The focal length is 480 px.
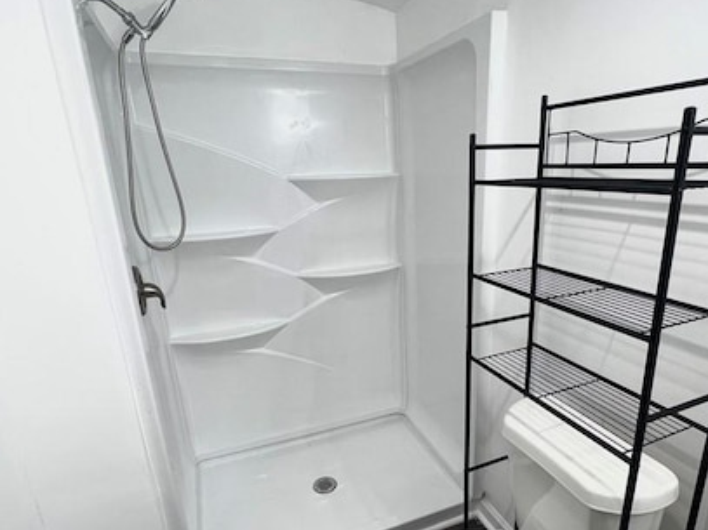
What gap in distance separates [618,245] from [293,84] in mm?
1466

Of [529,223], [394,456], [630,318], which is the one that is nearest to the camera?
[630,318]

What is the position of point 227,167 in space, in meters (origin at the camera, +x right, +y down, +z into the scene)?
(-0.50, -0.38, 2.06)

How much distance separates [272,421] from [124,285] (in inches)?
52.5

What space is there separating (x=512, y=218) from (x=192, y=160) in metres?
1.27

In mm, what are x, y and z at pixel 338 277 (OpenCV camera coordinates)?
(-63, 67, 2253)

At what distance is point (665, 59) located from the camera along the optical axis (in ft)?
3.16

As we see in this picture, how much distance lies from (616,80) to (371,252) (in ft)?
4.66

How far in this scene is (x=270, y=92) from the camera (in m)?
2.06

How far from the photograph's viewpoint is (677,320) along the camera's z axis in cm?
88

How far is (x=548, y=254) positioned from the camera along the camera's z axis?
133 cm

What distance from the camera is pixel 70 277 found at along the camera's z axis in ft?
3.66

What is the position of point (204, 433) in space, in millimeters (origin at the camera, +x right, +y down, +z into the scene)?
(-684, 791, 2238)

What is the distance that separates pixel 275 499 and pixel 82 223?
139 centimetres

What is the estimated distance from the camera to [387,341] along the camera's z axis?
2459 mm

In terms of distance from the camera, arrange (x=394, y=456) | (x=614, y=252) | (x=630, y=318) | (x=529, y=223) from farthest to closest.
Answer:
1. (x=394, y=456)
2. (x=529, y=223)
3. (x=614, y=252)
4. (x=630, y=318)

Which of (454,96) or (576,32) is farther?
(454,96)

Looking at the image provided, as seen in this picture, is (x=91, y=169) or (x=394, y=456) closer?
(x=91, y=169)

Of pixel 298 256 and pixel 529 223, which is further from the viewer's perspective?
pixel 298 256

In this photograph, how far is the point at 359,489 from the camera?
1.97 meters

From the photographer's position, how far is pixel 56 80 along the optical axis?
1053 millimetres

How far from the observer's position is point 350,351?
2405 millimetres

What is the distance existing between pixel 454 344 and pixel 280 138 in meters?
1.13
